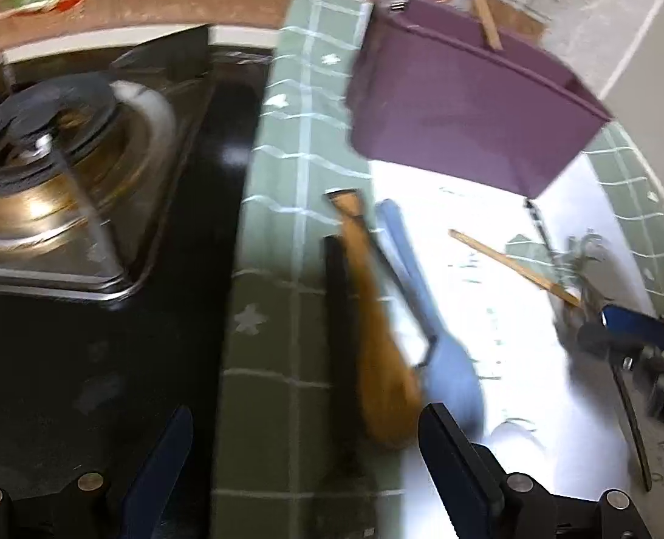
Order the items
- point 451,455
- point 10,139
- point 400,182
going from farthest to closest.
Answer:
point 400,182 → point 10,139 → point 451,455

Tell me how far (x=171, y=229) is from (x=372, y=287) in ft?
0.36

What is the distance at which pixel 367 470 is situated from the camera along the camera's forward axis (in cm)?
14.2

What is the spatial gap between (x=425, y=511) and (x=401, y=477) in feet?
0.07

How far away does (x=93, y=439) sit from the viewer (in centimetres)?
11.7

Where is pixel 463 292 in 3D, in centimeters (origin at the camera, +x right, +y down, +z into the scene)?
(7.7, 1.3, 20.9)

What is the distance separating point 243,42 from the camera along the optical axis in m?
0.33

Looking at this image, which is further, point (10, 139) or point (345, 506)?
point (10, 139)

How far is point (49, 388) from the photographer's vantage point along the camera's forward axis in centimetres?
12.1

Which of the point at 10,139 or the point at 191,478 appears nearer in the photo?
the point at 191,478

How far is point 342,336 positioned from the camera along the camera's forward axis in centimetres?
17.3

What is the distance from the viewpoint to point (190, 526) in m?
0.11

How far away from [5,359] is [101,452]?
68 millimetres

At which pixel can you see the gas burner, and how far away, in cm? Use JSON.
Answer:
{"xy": [41, 180], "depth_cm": 14.7}

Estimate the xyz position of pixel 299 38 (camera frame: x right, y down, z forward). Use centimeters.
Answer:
(-2.7, -22.8, 31.6)

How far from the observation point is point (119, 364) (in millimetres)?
137

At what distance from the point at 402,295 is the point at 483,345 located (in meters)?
0.05

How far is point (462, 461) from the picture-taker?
0.256 ft
